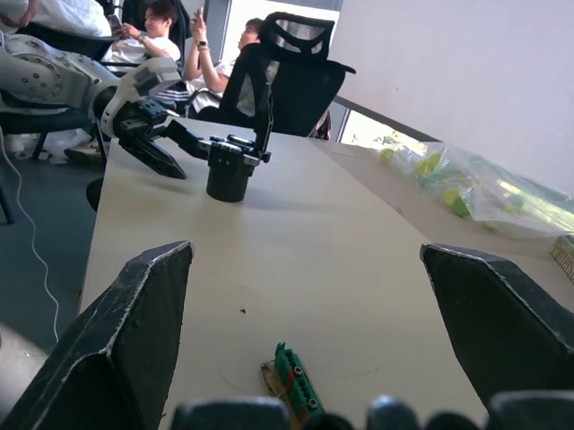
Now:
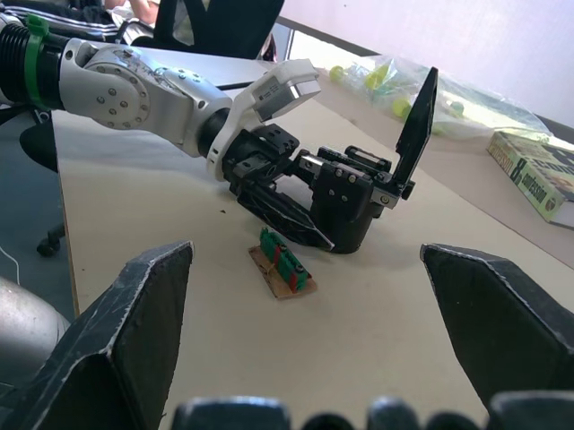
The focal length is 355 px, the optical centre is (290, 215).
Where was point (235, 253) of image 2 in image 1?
[245, 368]
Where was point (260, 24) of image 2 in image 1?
[318, 101]
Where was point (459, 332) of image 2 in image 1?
on the gripper
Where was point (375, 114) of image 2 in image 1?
[423, 202]
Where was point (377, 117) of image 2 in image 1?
[425, 206]
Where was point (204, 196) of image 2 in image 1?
[225, 290]
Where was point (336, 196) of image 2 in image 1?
moved
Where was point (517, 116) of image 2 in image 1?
out of view
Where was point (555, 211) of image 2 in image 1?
out of view
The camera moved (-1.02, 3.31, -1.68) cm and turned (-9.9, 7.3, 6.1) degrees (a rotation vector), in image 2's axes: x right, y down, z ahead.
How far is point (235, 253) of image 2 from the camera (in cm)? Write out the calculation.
Same point in image 1: (245, 368)
Lens distortion: small
With the camera's turn undone = (245, 368) rotated by (9.9, -7.3, -6.1) degrees = (215, 308)
Shift in y = 308 − 253 = 55 px
Pixels from centre = 308 − 215 = 93 px
Depth = (focal length × move down − pixels from centre × move ahead) / shift = (355 × 3.31 − 93 × (-1.68)) / 55 = (1175.05 − (-156.24)) / 55 = 1331.29 / 55 = 24.2 cm
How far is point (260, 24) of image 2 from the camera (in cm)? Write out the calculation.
Same point in image 1: (318, 101)
Lens distortion: small
With the camera's turn undone = (318, 101) rotated by (9.9, -7.3, -6.1) degrees = (256, 29)
Shift in y = 29 − 24 = 5 px, too small to triangulate
Estimated depth ≈ 116.3 cm
